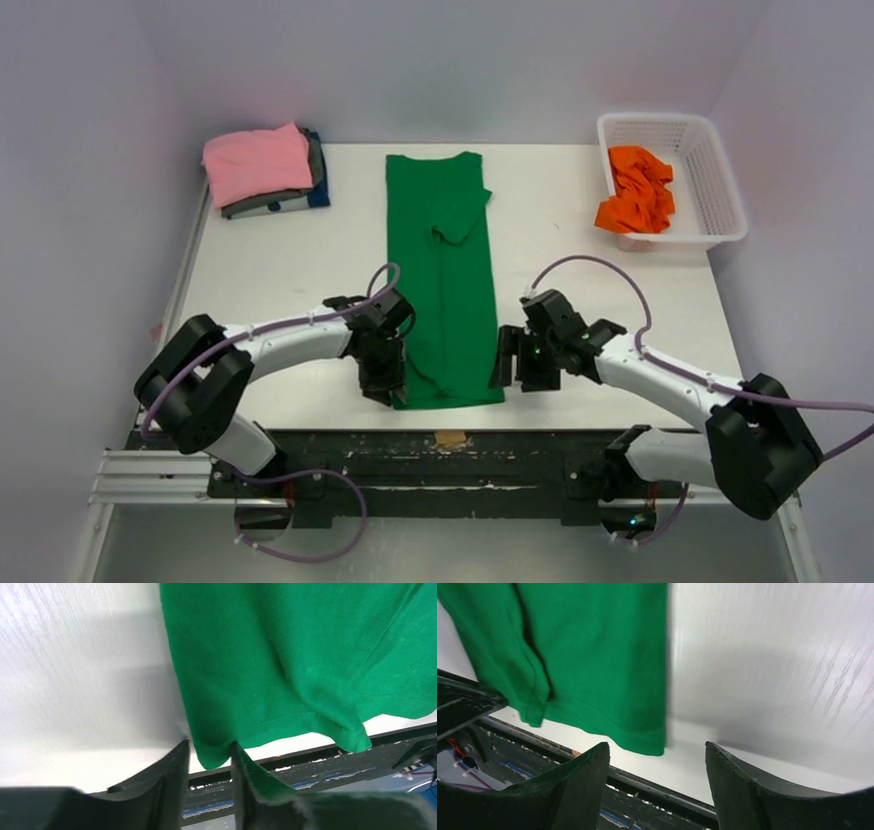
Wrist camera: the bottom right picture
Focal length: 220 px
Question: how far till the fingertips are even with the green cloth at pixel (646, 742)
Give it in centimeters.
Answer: The fingertips would draw level with the green cloth at pixel (646, 742) after a forward move of 1.9 centimeters.

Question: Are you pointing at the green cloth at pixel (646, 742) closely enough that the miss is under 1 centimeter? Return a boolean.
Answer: False

